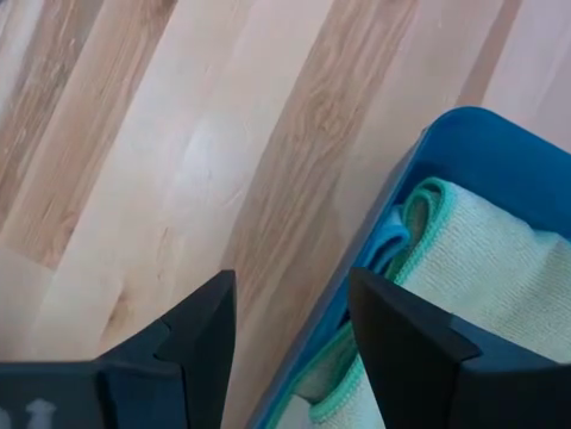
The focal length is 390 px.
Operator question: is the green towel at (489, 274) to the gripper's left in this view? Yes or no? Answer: no
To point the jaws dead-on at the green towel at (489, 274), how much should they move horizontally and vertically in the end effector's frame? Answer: right 9.5 cm / down 2.7 cm
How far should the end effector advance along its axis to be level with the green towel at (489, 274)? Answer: 5.7 cm
